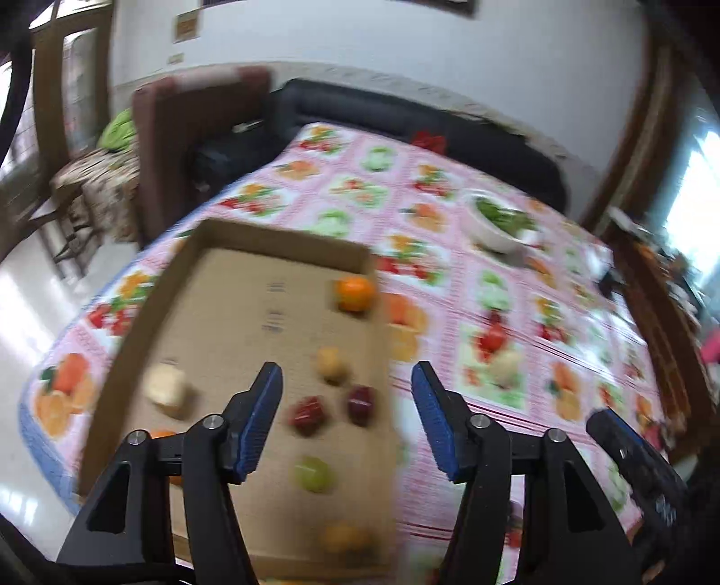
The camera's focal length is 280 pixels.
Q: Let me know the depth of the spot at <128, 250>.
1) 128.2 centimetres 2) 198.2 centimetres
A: 1) 128.2 centimetres
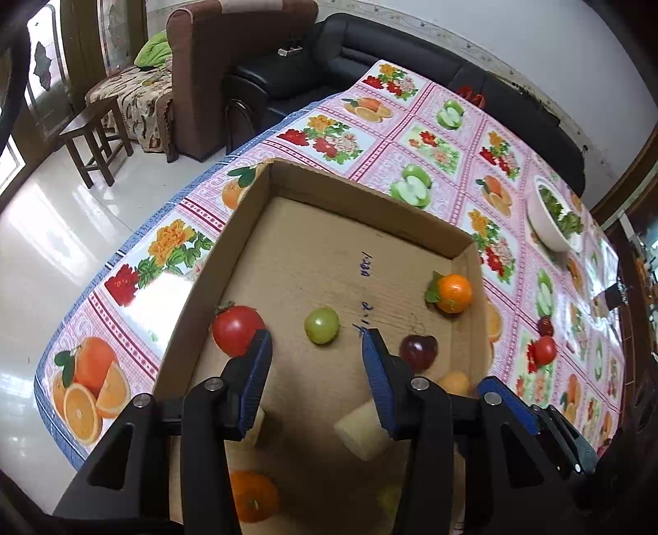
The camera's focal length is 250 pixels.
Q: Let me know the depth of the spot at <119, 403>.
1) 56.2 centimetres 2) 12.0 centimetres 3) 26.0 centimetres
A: 2) 12.0 centimetres
